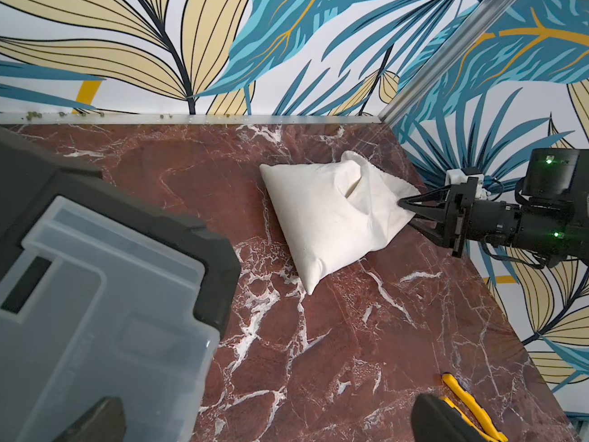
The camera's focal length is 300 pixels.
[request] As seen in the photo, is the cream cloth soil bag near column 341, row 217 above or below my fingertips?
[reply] above
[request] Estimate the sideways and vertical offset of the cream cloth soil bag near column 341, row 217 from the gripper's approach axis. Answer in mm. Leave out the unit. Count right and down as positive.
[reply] [95, 68]
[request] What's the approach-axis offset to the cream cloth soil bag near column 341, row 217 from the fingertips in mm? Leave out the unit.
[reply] 294
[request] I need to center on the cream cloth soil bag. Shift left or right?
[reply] right
